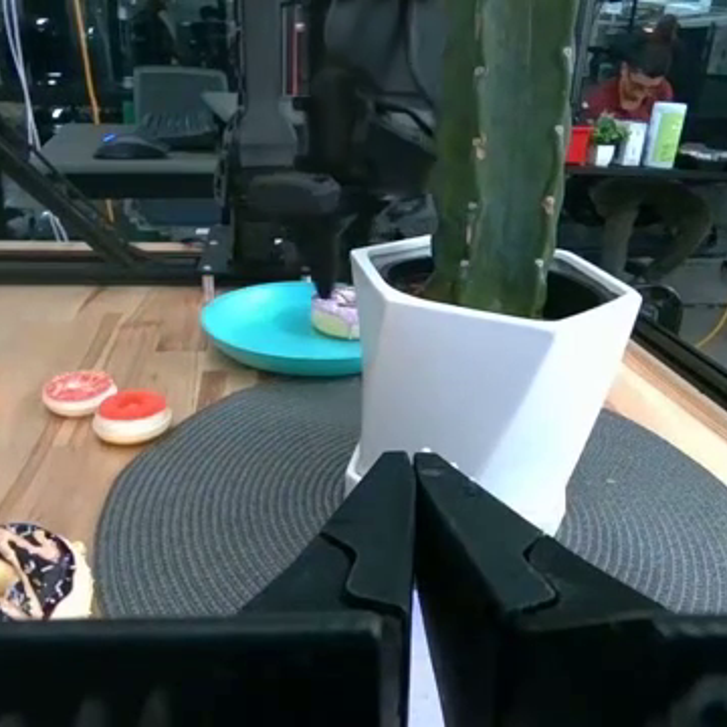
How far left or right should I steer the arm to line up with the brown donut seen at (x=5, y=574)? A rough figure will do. Should be 16 cm to the left.
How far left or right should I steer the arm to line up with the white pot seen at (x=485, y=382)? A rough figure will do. Should be 5 cm to the right.
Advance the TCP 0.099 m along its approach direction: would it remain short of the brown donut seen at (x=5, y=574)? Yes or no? yes
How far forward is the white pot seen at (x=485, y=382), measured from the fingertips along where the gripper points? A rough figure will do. Close to 18 cm.
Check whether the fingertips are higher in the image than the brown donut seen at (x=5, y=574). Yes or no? Yes.
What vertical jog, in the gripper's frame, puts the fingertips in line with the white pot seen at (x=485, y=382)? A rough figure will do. It's 6 cm down.
